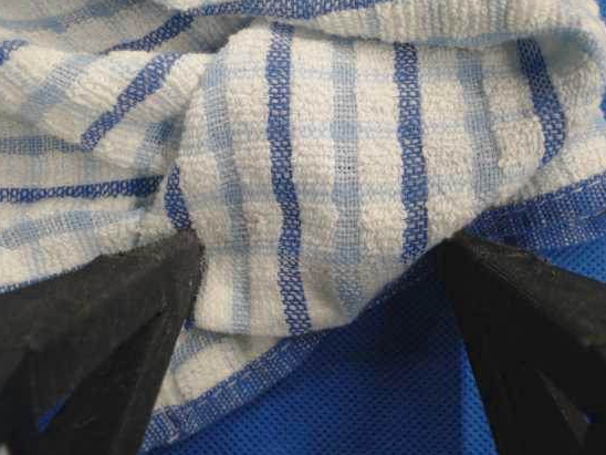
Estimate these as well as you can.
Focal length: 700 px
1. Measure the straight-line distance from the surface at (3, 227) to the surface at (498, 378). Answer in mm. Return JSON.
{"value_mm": 113}
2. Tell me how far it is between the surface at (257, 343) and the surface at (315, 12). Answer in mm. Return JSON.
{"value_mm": 74}
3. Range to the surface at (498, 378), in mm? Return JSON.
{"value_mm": 131}
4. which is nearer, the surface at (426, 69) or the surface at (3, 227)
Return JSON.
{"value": "surface at (426, 69)"}
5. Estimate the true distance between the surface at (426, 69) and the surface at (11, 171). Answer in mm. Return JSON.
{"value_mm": 98}
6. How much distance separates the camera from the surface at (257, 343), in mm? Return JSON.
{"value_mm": 158}
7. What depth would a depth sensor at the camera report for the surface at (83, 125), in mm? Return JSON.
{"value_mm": 132}
